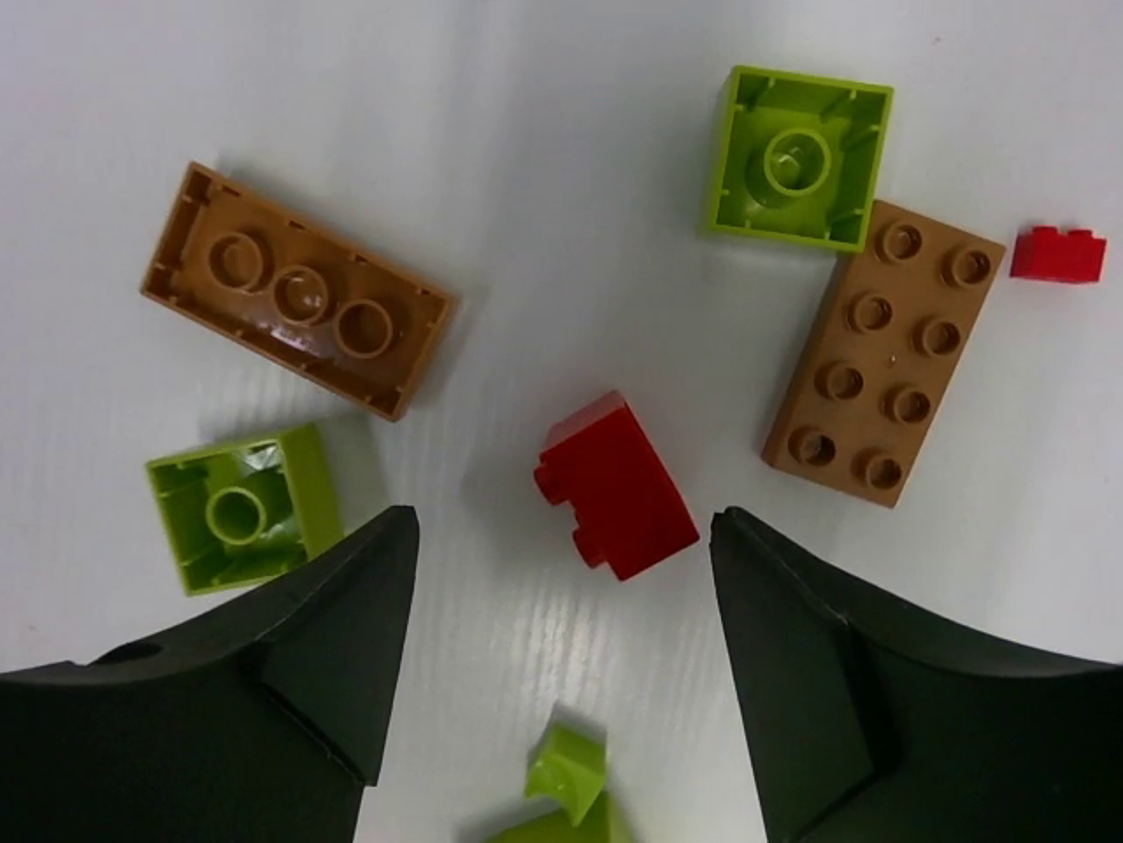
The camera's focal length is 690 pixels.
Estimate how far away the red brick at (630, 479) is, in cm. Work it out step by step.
Real span ≈ 2.0 cm
Edges: (574, 512), (661, 462)
Apparent span = √((661 - 574)² + (512 - 462)²) = 100 px
Distance from the camera = focal length · real span / apparent span = 690 · 2.0 / 100 = 13.8 cm
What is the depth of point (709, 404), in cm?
16.5
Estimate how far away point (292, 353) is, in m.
0.156
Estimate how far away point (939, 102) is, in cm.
15.3
